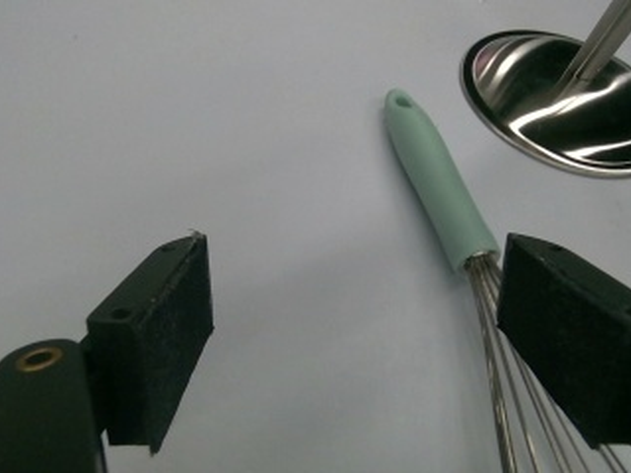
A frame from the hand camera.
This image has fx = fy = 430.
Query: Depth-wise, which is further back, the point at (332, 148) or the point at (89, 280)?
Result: the point at (332, 148)
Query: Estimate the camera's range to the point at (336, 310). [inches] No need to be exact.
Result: 8 inches
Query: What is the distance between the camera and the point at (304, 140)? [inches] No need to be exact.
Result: 10 inches
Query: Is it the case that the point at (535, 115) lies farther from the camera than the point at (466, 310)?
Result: yes
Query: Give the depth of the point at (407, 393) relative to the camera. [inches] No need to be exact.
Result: 7 inches
